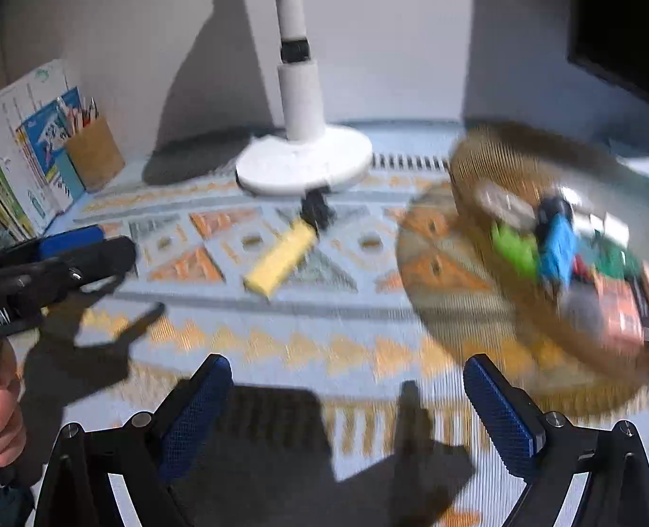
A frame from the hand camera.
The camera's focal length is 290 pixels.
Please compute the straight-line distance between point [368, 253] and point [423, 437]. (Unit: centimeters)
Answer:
13.6 centimeters
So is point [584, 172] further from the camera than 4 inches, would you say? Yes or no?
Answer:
Yes
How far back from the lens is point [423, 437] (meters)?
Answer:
0.125 meters
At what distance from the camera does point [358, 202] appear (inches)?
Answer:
10.5 inches
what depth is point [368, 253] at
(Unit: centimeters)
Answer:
22.0 centimeters
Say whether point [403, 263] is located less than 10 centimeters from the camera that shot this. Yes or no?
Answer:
No
